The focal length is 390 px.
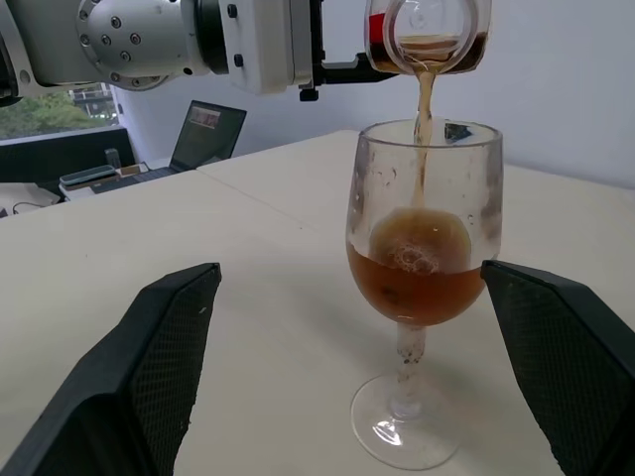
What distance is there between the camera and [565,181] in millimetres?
537

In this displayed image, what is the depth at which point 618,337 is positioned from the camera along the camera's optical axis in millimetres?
63

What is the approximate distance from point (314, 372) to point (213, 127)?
88.1cm

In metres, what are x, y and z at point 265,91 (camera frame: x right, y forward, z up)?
(-0.021, 0.180, 0.068)

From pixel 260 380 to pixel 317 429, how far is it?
0.174 feet

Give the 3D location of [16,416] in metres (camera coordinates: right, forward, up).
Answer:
(-0.186, 0.245, -0.112)

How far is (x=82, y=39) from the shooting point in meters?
0.201

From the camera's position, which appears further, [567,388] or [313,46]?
[313,46]

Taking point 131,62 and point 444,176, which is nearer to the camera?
point 444,176

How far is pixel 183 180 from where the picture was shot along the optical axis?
25.51 inches

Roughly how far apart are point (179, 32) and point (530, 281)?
199mm

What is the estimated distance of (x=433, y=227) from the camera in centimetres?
15.6

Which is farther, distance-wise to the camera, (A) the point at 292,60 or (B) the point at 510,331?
(A) the point at 292,60

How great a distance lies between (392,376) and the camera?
0.253 meters

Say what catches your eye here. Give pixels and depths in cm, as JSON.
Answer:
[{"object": "drink", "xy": [422, 283], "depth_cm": 16.1}]

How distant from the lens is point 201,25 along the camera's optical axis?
19.8 centimetres

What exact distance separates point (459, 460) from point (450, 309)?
9.4 centimetres

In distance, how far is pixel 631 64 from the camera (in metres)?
0.473
